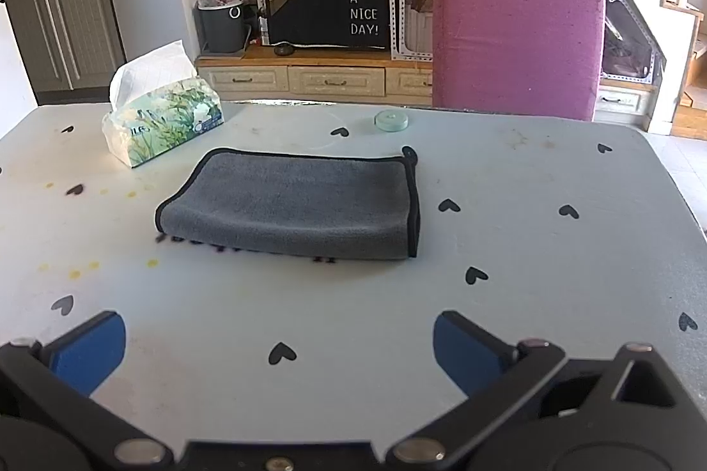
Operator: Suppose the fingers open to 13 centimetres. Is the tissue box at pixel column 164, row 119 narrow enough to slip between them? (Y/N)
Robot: Y
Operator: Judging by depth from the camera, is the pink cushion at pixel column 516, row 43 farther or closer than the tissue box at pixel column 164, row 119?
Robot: Farther
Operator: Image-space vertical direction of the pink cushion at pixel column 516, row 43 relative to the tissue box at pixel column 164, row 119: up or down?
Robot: Up
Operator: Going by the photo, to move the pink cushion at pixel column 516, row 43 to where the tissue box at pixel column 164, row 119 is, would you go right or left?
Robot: Left
